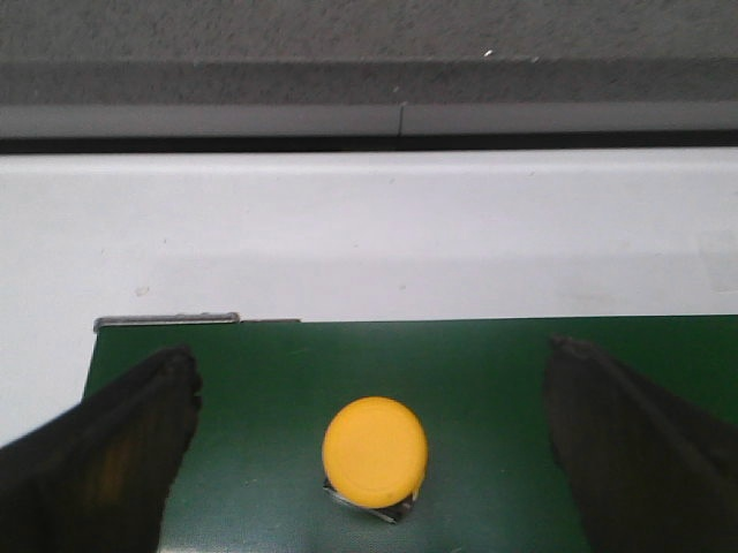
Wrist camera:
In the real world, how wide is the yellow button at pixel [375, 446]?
Probably around 0.039 m.
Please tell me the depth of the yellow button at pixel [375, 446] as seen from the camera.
Depth: 0.212 m.
